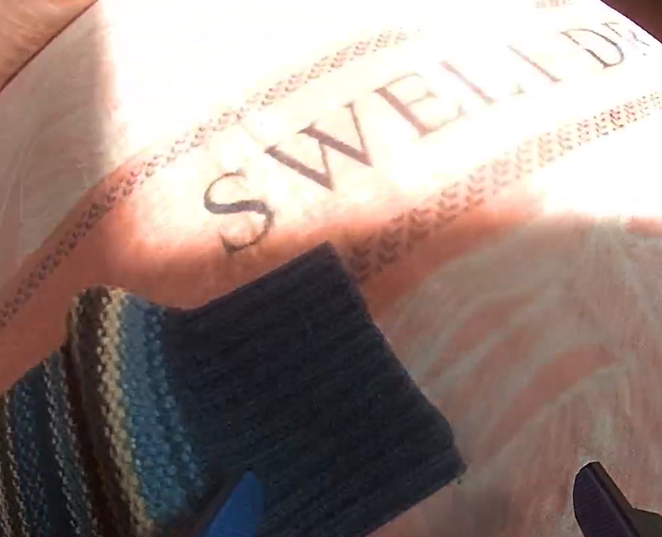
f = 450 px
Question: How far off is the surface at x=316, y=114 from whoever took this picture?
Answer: 20.3 cm or so.

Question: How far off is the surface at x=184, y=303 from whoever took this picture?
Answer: 17.0 cm or so.

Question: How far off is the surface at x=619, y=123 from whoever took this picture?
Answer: 17.0 cm or so.

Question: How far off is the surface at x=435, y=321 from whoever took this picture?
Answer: 14.4 cm or so.

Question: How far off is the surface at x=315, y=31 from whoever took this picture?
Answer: 24.2 cm or so.

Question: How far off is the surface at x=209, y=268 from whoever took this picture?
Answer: 17.5 cm or so.

